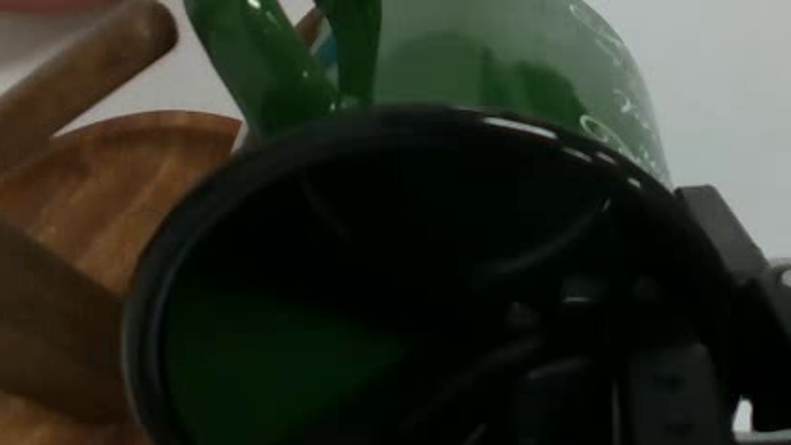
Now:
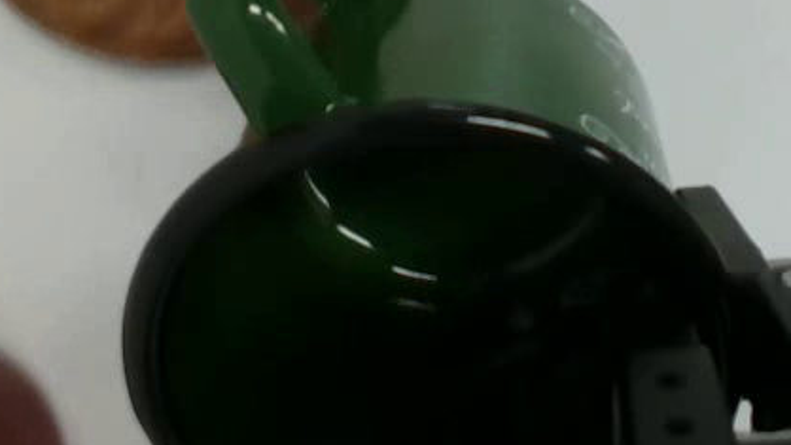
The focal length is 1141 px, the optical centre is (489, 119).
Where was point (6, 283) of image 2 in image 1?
out of view
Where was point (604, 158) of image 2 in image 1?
moved
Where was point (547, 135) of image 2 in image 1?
moved
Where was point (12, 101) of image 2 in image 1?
out of view
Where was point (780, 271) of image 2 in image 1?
on the gripper
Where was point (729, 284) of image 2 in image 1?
on the gripper
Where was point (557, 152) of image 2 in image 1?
moved
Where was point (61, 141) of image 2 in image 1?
out of view
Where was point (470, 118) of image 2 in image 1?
moved
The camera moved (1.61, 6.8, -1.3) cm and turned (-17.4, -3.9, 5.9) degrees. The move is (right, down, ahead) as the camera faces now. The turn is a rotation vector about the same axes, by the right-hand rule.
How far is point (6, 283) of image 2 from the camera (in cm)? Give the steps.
Match in image 1: out of view, so can't triangulate
Depth by eye ≈ 32.6 cm
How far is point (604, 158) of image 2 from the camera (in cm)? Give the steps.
Match in image 1: it moved, so can't triangulate
Depth by eye ≈ 15.2 cm
